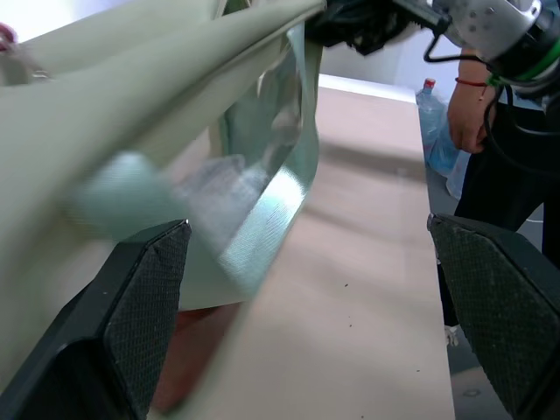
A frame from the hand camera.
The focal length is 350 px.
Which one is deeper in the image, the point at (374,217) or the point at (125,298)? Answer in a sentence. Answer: It would be the point at (374,217).
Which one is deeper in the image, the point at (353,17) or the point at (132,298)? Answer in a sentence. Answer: It would be the point at (353,17).
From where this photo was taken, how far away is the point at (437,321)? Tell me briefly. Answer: About 24.1 cm.
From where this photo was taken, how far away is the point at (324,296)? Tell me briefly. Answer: Around 25.0 cm.
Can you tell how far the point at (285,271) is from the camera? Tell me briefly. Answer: 26.7 cm from the camera.
